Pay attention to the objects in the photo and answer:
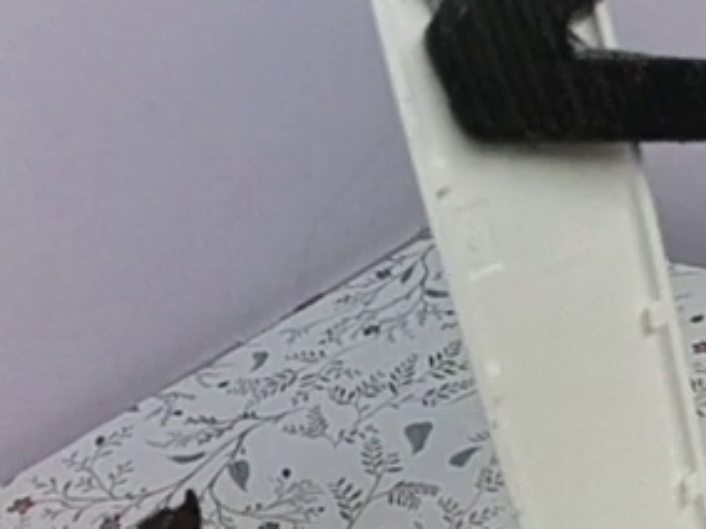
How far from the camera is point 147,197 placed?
2.061ft

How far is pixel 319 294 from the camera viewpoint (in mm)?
772

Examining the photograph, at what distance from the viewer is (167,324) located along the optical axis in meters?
0.664

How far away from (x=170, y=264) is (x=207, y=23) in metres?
0.187

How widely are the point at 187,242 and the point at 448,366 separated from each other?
0.224 meters

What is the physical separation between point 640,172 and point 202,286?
601mm

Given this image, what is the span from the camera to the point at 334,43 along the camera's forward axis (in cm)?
72.3

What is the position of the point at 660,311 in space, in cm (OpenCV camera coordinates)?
(3.9, 0.7, 10.5)

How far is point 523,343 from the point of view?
4.03 inches

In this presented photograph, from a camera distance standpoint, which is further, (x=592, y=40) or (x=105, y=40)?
(x=105, y=40)

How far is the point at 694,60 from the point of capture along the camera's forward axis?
0.293ft

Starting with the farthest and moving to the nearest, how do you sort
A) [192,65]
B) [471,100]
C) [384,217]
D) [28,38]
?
[384,217] > [192,65] > [28,38] > [471,100]

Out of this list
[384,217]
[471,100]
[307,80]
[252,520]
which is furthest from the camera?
[384,217]

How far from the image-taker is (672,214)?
2.373 feet

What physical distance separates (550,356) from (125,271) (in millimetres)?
561

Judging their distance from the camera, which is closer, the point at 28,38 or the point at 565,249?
the point at 565,249

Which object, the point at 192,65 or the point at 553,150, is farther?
the point at 192,65

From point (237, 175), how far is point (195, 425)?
8.14 inches

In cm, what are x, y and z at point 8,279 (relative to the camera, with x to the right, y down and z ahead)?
(-24.0, 1.6, 56.2)

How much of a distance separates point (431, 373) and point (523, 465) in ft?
1.653

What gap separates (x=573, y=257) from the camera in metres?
0.102

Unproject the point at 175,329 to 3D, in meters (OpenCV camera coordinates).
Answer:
(-0.142, 0.053, 0.669)

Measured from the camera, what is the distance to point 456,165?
0.096 m
